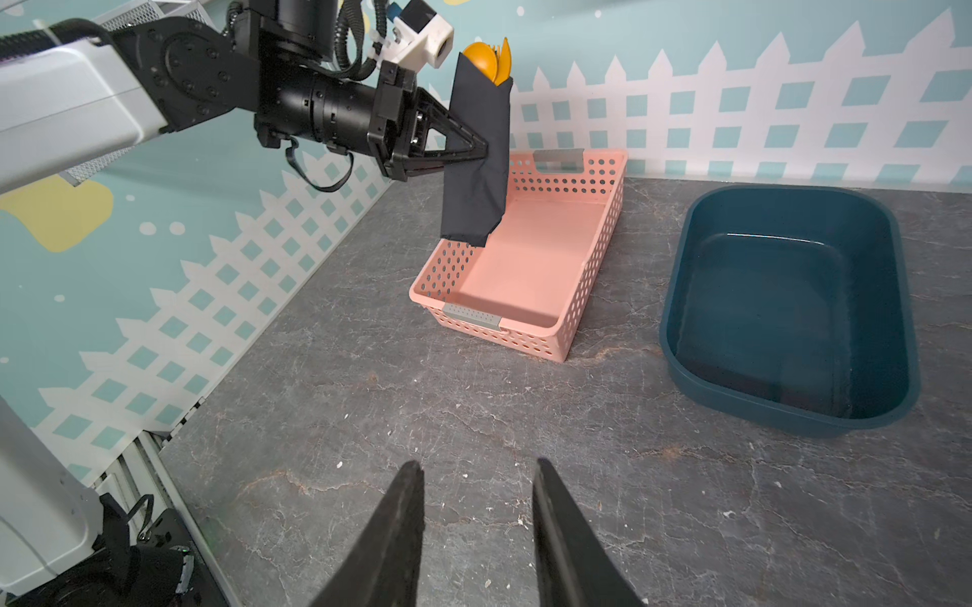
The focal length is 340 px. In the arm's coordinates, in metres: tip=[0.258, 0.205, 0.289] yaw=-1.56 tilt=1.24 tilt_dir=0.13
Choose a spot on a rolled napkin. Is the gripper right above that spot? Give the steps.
Rolled napkin: pixel (473, 199)
Spot straight below the gripper: (581, 578)
Offset right in the picture ≈ -0.025 m
Offset up in the picture ≈ 0.258 m
Picture right, in the arm's axes = (cos(yaw), sin(yaw)) = (cos(-1.56), sin(-1.56)) = (0.011, -1.000)
Picture up, in the arm's axes = (-sin(yaw), cos(yaw)) = (1.000, 0.011)
Move = offset right × picture right + offset up × picture up = -0.025 × (0.011, -1.000) + 0.258 × (1.000, 0.011) = (0.258, 0.028) m
New position = tip + move = (0.258, 0.205) + (0.258, 0.028) = (0.516, 0.233) m
Length of the move = √(0.258² + 0.028²) = 0.260 m
Lined up (within 0.02 m)? 0.260 ≥ 0.02, so no
